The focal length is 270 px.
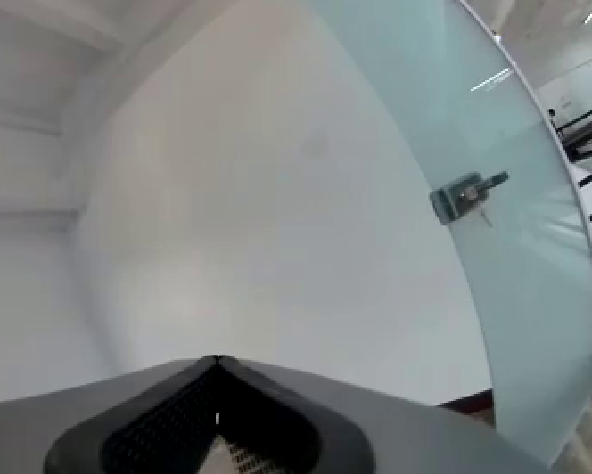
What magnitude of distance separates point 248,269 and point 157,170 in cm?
85.2

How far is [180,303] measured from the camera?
5.017 feet

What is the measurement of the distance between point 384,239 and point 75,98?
282.2 cm

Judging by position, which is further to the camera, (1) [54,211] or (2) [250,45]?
(1) [54,211]

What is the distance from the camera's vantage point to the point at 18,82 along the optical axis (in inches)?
50.61

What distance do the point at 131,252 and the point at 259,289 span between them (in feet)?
3.189

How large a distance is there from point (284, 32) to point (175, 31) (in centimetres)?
89.2

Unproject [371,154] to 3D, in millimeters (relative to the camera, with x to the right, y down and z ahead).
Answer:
(347, -362, 1203)

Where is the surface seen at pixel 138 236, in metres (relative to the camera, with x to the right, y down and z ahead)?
(-1.036, 0.003, 1.576)

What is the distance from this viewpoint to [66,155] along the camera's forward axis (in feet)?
5.954

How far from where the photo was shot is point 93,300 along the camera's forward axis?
1792 mm

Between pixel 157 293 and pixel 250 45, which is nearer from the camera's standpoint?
pixel 250 45

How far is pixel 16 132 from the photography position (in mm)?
1489

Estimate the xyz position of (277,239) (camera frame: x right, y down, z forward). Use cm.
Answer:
(-9.1, 1.4, 134.2)

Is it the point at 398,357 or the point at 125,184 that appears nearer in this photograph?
the point at 398,357

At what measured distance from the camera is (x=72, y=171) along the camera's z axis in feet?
5.749

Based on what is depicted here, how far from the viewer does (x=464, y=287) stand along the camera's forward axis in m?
1.146

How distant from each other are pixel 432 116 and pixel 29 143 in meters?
3.060

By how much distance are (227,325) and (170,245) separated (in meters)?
0.595

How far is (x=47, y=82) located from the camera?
4.957ft

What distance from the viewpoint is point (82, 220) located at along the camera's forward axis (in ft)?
5.722
